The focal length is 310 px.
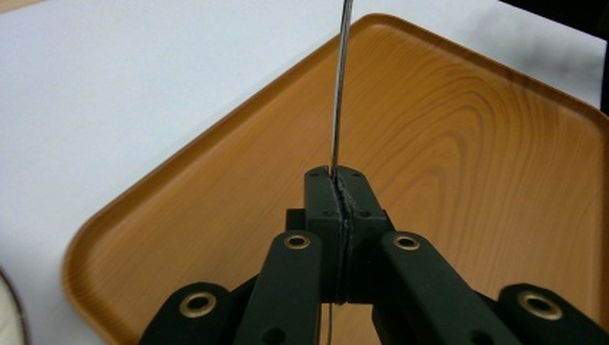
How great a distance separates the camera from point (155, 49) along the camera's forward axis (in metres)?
0.279

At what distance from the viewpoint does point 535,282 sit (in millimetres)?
190

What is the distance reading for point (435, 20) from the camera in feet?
1.278

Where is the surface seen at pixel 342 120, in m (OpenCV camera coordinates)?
(0.031, -0.043, 0.253)

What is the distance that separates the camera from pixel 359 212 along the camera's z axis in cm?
8.4

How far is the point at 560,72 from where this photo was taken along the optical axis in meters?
0.355

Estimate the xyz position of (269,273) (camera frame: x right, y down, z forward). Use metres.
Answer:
(-0.007, 0.020, 0.062)

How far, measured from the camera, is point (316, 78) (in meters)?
0.281

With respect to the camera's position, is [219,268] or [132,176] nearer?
[219,268]

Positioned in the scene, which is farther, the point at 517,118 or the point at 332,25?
the point at 332,25

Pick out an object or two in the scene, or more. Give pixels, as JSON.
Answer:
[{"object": "handle", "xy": [339, 86]}]

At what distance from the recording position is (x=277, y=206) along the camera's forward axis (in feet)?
0.645

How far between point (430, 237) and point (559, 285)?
8.3 centimetres

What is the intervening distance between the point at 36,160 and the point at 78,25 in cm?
15.8

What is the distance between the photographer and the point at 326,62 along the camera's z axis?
0.297 metres

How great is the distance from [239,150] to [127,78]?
121 mm

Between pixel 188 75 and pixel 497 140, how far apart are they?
0.270 metres
